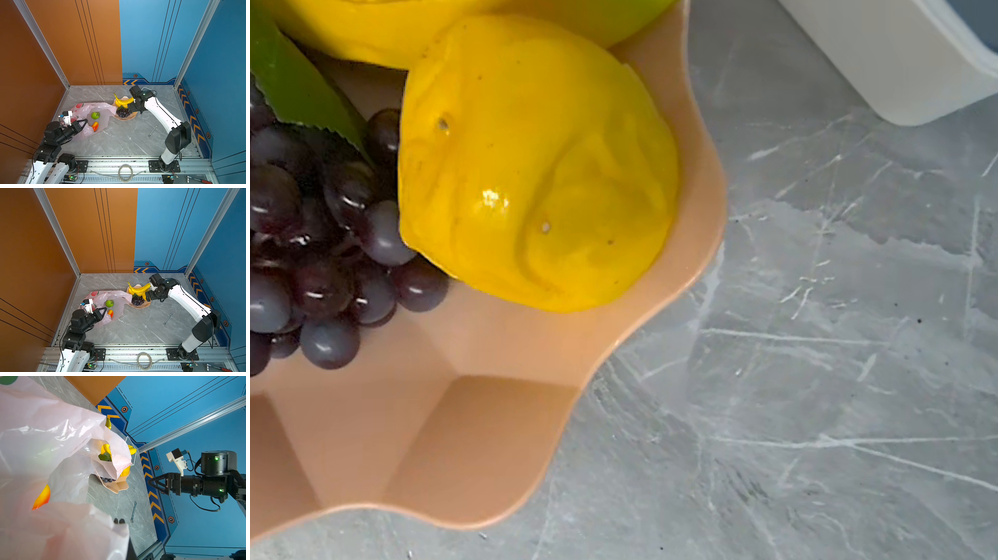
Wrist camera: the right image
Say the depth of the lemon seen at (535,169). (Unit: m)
Close to 0.170 metres.
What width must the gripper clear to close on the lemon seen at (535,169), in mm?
Close to 75 millimetres.
